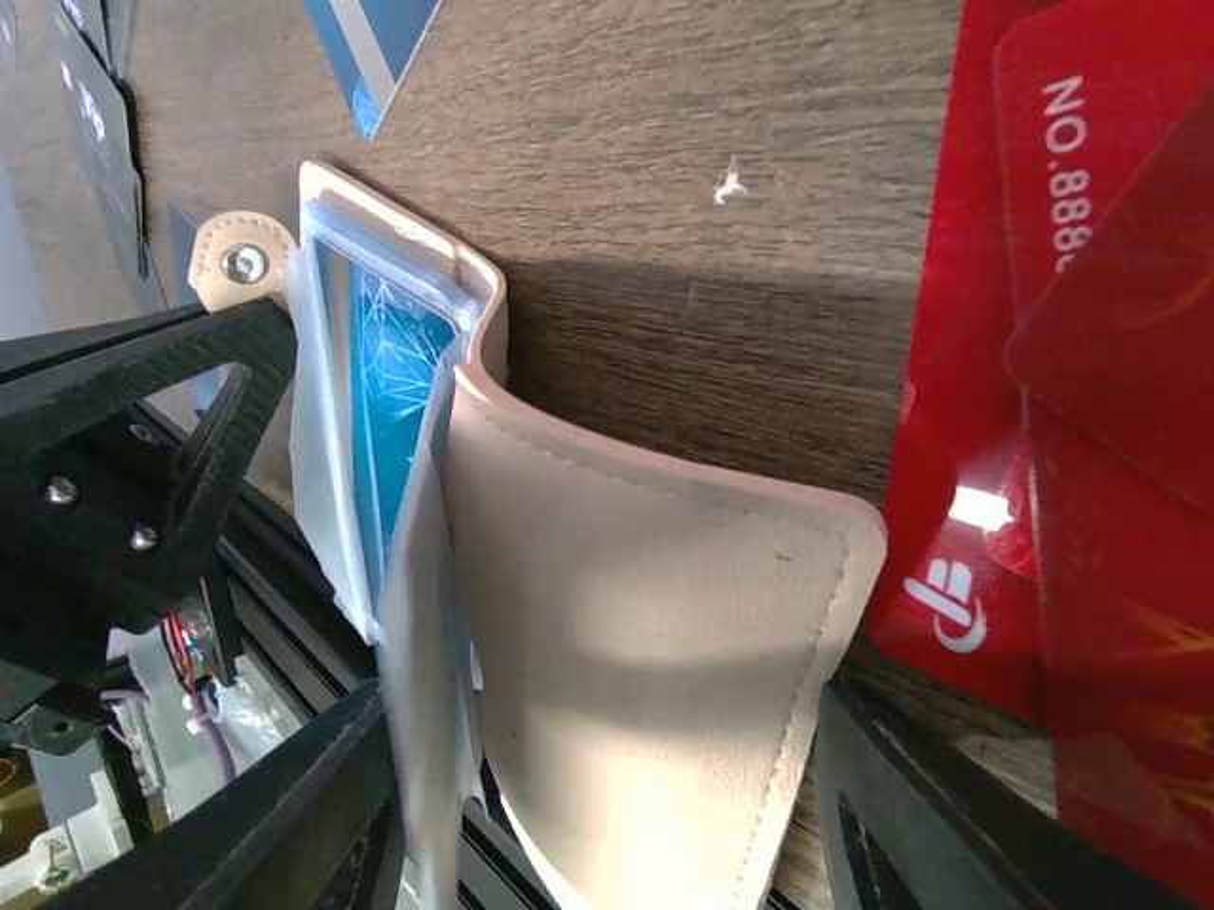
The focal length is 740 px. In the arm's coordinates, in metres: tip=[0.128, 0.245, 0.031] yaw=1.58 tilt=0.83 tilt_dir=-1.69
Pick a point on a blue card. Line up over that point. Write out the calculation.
Blue card: at (368, 36)
Spot straight below the gripper: (624, 716)
Error right in the image ≈ -0.085 m
Error up in the image ≈ 0.092 m
Image right, in the arm's axes = (cos(yaw), sin(yaw)) = (cos(1.58), sin(1.58)) = (-0.009, 1.000)
Image up, in the arm's axes = (-sin(yaw), cos(yaw)) = (-1.000, -0.009)
Move = error right × image right + error up × image up = -0.085 × (-0.009, 1.000) + 0.092 × (-1.000, -0.009) = (-0.091, -0.086) m
Goal = tip + move = (0.128, 0.245) + (-0.091, -0.086) = (0.037, 0.159) m
Distance to move = √((-0.091)² + (-0.086)²) = 0.125 m
Lined up before moving (within 0.02 m)? 0.125 ≥ 0.02, so no
